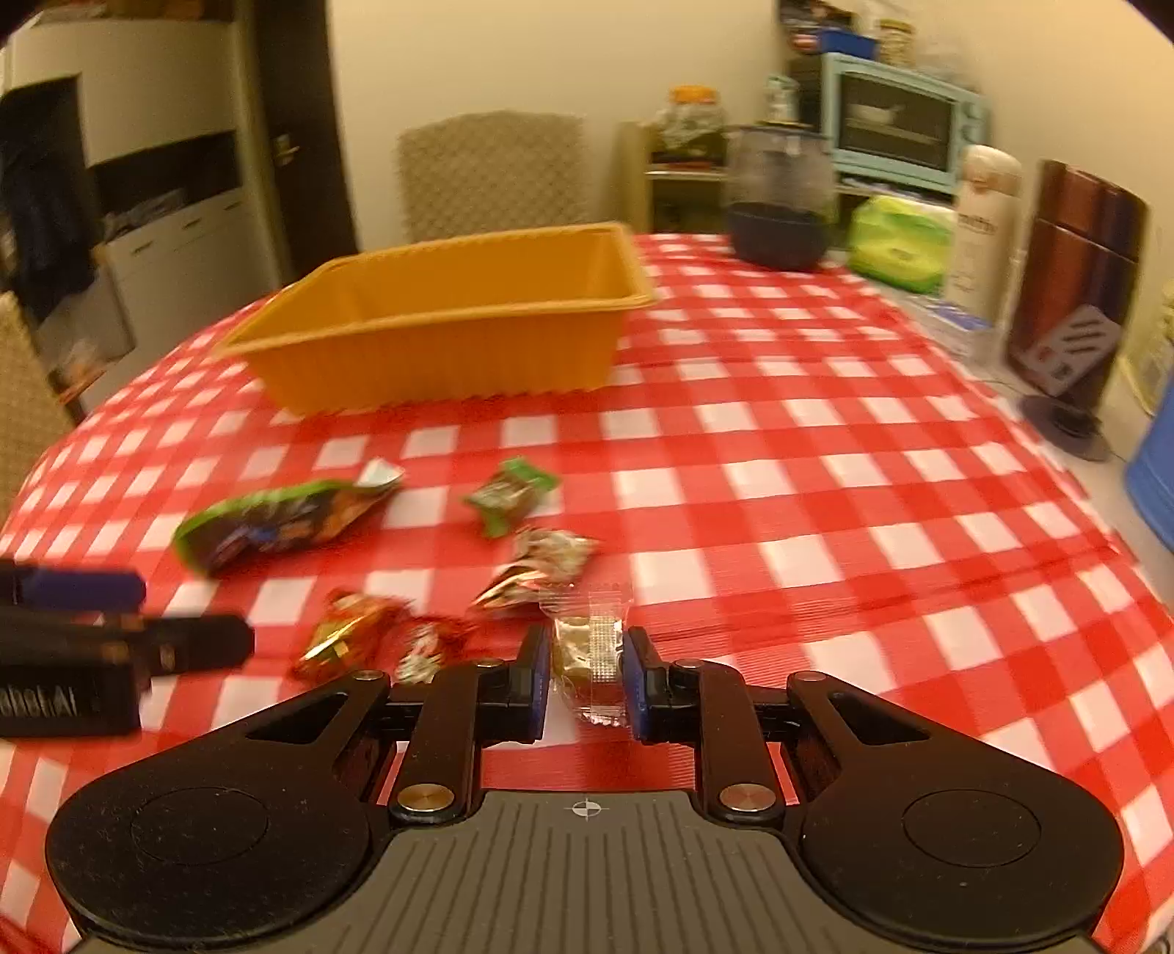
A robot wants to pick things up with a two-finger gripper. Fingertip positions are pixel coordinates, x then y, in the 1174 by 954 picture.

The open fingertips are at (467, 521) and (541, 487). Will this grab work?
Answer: No

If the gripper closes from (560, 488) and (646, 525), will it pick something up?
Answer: No

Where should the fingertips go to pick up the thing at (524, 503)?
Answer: [[473, 485], [552, 517]]

